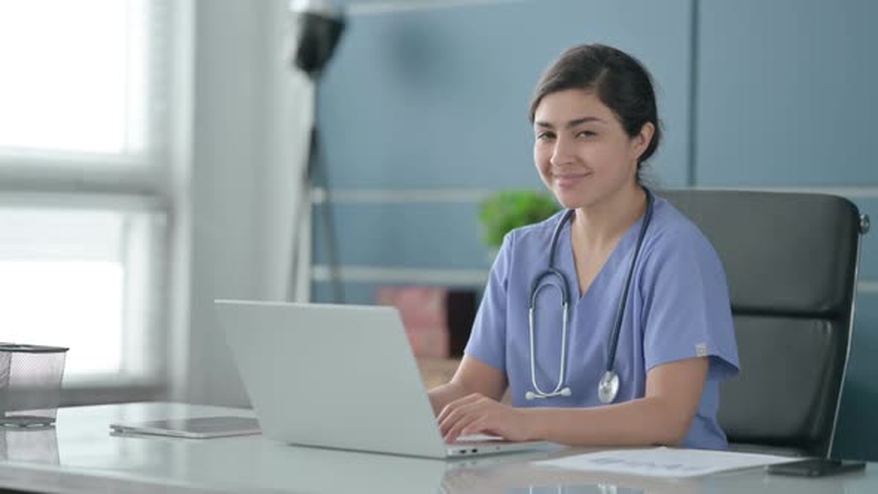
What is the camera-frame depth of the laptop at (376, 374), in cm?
246.6
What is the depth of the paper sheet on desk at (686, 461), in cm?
241.6
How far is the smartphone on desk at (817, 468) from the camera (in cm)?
239.1
